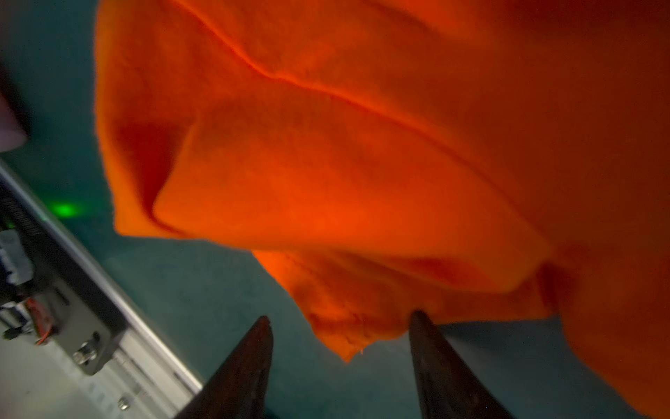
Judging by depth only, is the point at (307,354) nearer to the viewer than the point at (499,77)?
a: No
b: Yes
a
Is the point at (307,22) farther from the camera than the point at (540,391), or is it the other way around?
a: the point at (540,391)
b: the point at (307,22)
a
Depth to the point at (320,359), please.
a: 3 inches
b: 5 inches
b
